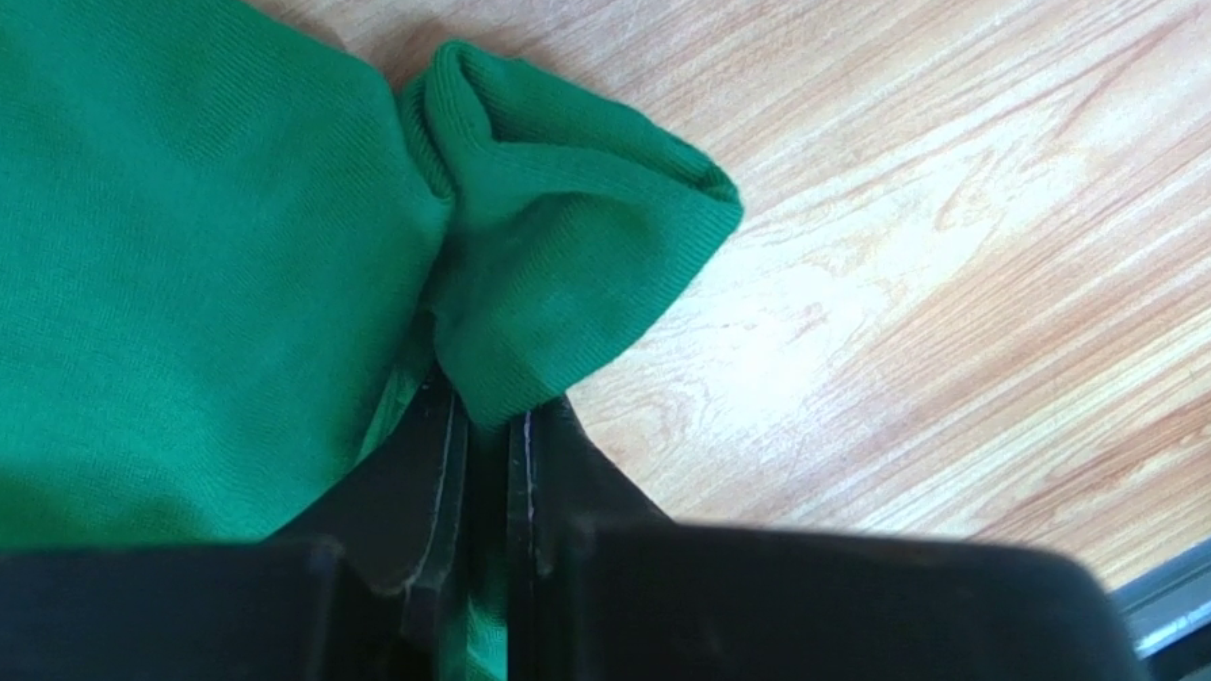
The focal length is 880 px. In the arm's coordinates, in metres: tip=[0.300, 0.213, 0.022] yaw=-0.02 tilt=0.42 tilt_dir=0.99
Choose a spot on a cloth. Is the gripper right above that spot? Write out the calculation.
Cloth: at (72, 253)
Going straight down, the gripper lands at: (471, 353)
Gap right in the picture ≈ -0.060 m
Gap up in the picture ≈ 0.030 m
Picture right, in the arm's axes = (cos(yaw), sin(yaw)) = (cos(-0.02), sin(-0.02)) = (1.000, -0.020)
Picture up, in the arm's axes = (-sin(yaw), cos(yaw)) = (0.020, 1.000)
Move = gap right * picture right + gap up * picture up = -0.060 * (1.000, -0.020) + 0.030 * (0.020, 1.000) = (-0.059, 0.031) m
Target = tip + move = (0.300, 0.213) + (-0.059, 0.031) = (0.241, 0.244) m
Distance to move = sqrt((-0.059)^2 + 0.031^2) = 0.067 m
Lined up (within 0.02 m)? 0.067 >= 0.02, so no
